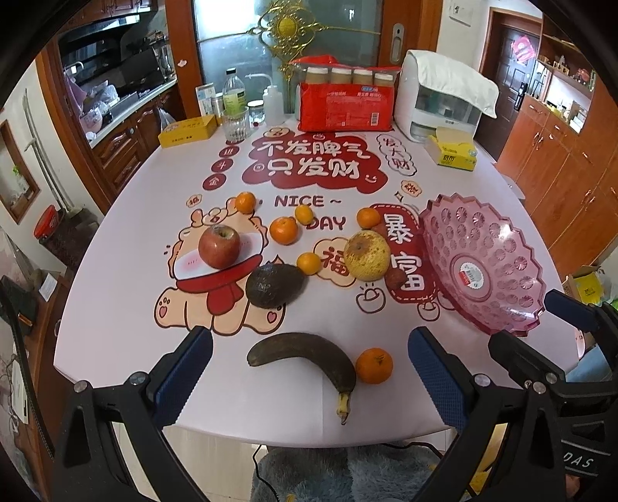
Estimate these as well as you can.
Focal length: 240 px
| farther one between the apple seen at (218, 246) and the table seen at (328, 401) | The apple |
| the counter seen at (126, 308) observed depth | 0.305 metres |
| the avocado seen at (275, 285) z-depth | 0.288 metres |
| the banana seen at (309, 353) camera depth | 0.258 metres |
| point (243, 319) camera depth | 0.307 metres |
